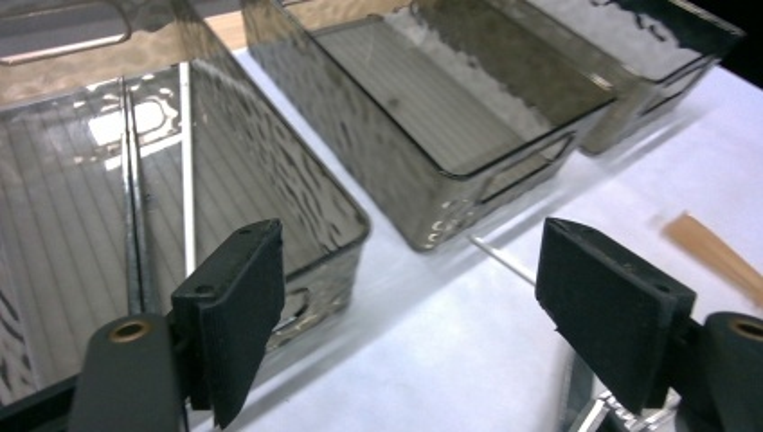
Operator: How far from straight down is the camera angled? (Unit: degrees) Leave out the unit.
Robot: 36
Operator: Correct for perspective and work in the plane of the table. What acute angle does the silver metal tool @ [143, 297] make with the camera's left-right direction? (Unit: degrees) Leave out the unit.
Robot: 68
